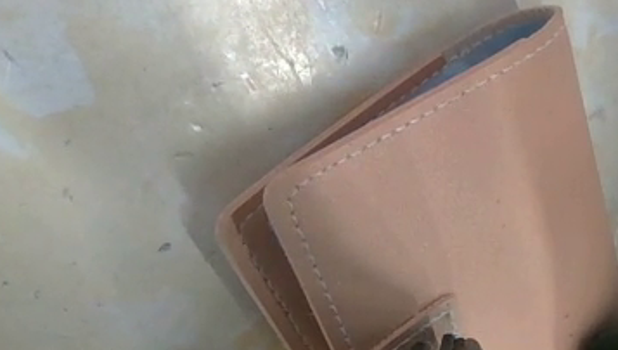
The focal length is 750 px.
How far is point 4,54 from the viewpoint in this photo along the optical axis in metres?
0.122

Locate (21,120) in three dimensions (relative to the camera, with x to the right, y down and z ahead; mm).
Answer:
(-43, -8, 125)

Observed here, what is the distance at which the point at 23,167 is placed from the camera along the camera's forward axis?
0.413 ft

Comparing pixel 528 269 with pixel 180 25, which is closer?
pixel 180 25

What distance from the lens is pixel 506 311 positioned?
0.510 ft

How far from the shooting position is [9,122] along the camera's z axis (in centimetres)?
12.4

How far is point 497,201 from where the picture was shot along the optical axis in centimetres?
14.7

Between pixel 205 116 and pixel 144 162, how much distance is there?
0.013m

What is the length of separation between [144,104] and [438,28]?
60mm

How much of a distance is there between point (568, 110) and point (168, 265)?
0.278 ft

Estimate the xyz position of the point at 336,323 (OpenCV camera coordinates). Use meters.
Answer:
(0.005, 0.027, 0.138)

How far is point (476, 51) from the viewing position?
146mm

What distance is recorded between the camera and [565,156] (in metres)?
0.154

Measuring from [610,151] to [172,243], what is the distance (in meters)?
0.110

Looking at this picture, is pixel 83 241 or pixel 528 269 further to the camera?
pixel 528 269

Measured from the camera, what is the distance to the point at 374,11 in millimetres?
146

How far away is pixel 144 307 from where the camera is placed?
138 millimetres

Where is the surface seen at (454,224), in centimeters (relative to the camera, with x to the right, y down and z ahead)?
(2.8, 1.0, 14.4)

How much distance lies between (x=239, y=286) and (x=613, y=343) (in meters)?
0.091
